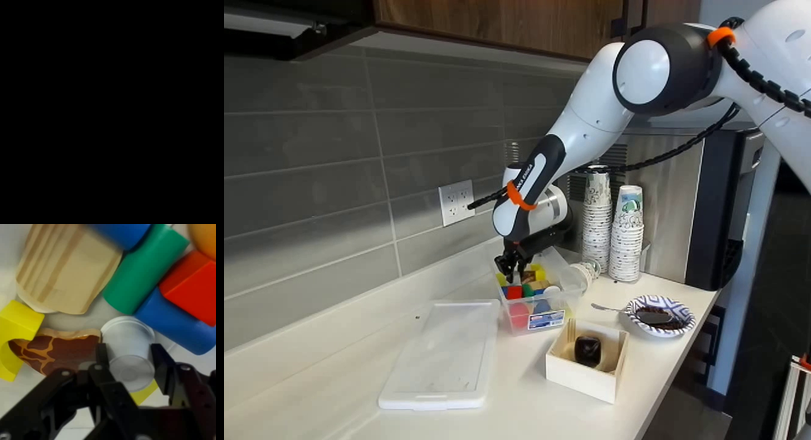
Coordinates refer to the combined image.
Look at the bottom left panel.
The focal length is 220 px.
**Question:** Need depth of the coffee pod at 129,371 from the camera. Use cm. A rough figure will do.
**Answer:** Around 16 centimeters.

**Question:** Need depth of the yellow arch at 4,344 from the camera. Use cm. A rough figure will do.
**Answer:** Around 17 centimeters.

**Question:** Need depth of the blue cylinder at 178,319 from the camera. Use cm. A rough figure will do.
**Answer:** Around 16 centimeters.

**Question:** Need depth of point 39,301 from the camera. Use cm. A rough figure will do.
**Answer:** Around 17 centimeters.

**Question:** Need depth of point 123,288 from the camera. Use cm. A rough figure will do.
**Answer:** Around 15 centimeters.

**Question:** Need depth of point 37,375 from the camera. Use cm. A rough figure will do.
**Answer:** Around 23 centimeters.

